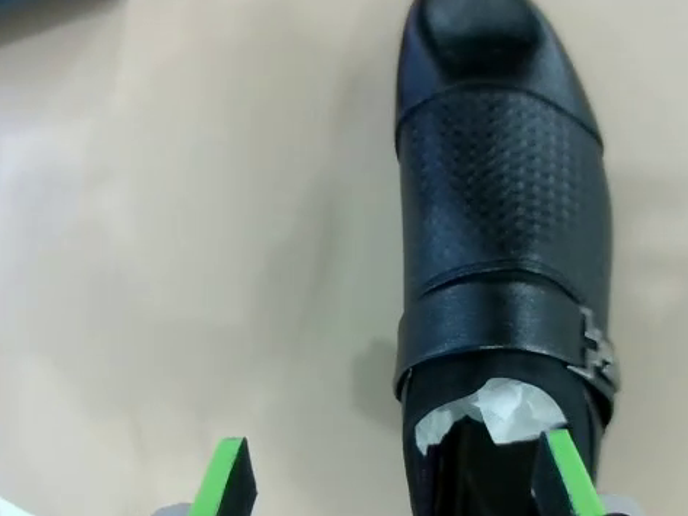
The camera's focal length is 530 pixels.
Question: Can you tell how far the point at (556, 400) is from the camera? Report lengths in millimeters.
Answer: 140

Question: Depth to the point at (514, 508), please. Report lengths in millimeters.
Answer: 132

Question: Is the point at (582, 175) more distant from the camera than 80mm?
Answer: Yes

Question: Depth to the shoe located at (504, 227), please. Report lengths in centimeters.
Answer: 16.5

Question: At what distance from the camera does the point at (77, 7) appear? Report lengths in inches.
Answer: 11.8

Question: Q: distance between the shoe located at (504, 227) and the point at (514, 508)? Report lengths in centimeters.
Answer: 8.8

